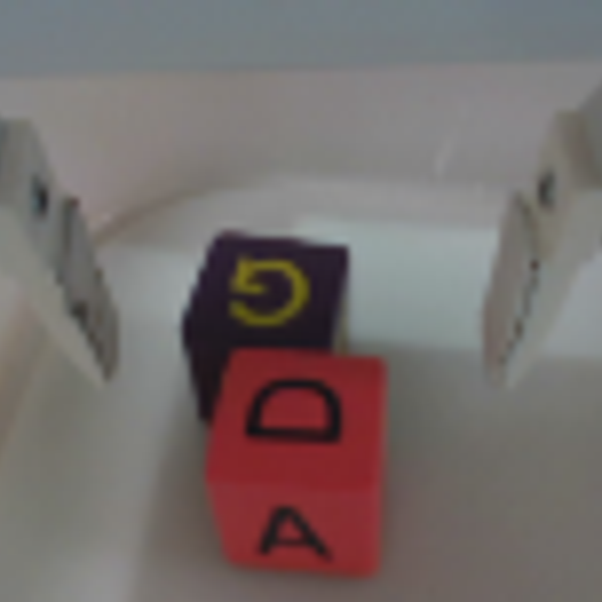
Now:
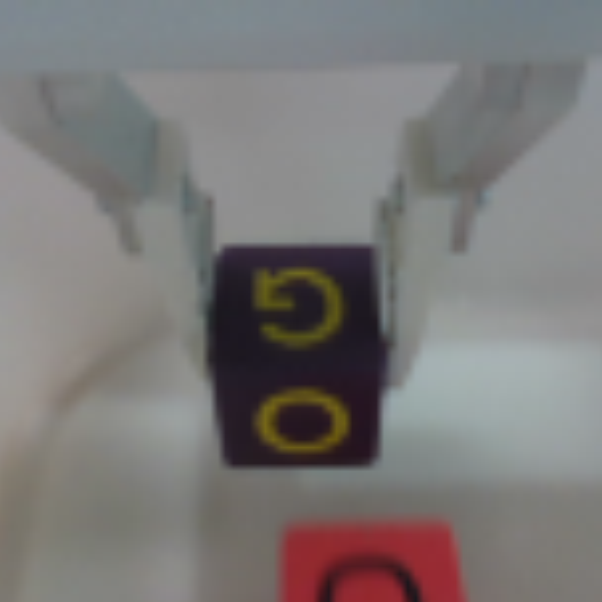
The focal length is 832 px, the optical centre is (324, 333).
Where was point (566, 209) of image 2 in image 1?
[587, 91]
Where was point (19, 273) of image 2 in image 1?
[47, 118]
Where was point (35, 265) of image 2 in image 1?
[62, 112]
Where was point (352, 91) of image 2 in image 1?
out of view
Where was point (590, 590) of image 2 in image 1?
[544, 451]
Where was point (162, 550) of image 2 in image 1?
[155, 379]
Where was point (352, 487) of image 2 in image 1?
hidden
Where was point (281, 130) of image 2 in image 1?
out of view
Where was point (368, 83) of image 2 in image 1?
out of view
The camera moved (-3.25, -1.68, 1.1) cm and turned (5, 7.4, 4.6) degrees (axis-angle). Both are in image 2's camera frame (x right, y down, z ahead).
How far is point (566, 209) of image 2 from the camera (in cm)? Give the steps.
In image 1: (587, 91)
Lens distortion: small
Corrected for the turn = (587, 91) rotated by (-5, -7.4, -4.6) degrees = (452, 159)
Disparity in x = 452 - 566 = -114 px
Pixels from centre = 452 - 324 = 128 px
Depth = (focal length × move right - pixels from centre × move ahead) / disparity = (832 × (-3.25) - 128 × 1.1) / (-114) = (-2704 - 140.8) / (-114) = -2844.8 / (-114) = 25.0 cm
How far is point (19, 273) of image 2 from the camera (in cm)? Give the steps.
In image 1: (47, 118)
Lens distortion: small
Corrected for the turn = (47, 118) rotated by (-5, -7.4, -4.6) degrees = (-87, 212)
Disparity in x = -87 - 19 = -106 px
Pixels from centre = -87 - 324 = -411 px
Depth = (focal length × move right - pixels from centre × move ahead) / disparity = (832 × (-3.25) - (-411) × 1.1) / (-106) = (-2704 - (-452.1)) / (-106) = -2251.9 / (-106) = 21.2 cm
